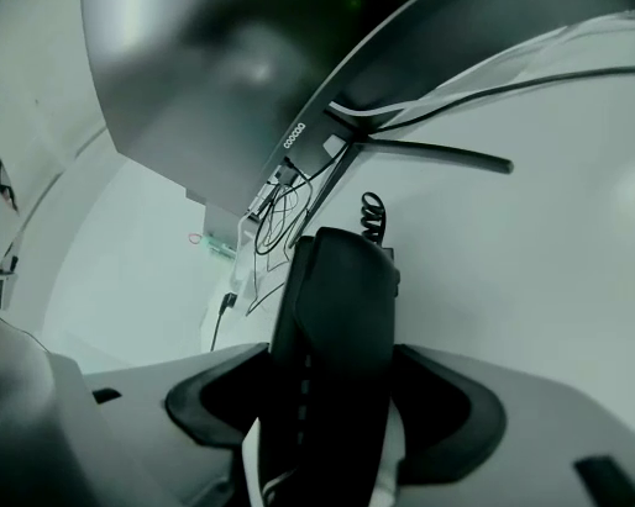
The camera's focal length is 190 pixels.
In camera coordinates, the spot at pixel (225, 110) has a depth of 183 mm.
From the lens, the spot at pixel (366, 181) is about 228 mm away.
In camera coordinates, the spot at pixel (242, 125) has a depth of 200 mm.
